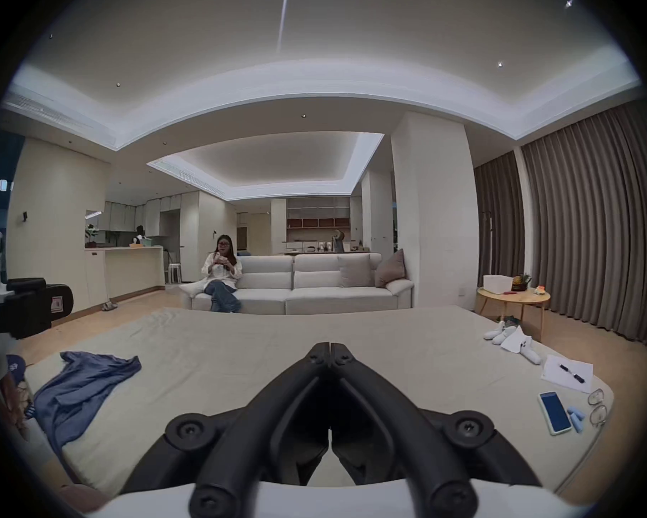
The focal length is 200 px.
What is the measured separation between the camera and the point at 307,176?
4.91 metres

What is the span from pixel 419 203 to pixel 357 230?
4.03 m

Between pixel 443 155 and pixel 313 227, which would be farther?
pixel 313 227

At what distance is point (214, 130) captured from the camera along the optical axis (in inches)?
78.54

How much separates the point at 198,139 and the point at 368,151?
8.864 feet

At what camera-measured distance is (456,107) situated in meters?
1.64

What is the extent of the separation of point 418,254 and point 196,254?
4877 millimetres

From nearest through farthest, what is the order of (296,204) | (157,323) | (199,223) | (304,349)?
1. (304,349)
2. (157,323)
3. (199,223)
4. (296,204)

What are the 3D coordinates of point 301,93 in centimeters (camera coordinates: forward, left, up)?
(160.0, 22.7, 167.2)

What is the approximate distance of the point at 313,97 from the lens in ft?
5.37

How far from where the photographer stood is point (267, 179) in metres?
5.04

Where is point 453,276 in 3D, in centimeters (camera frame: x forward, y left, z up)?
(186.3, -137.7, -18.6)

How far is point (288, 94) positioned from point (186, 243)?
4418mm

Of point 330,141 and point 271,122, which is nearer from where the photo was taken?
point 271,122

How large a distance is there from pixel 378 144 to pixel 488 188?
220.7 centimetres

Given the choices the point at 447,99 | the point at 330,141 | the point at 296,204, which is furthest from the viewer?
the point at 296,204

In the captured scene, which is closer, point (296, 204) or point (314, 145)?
point (314, 145)

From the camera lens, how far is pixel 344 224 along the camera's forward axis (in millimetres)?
5807

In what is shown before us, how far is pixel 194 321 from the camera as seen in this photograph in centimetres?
93.8

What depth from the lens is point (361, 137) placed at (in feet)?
9.58

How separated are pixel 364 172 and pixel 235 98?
117.53 inches

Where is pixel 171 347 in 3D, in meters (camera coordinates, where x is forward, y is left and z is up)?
(0.612, 0.608, -0.351)

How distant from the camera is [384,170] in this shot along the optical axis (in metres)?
3.77
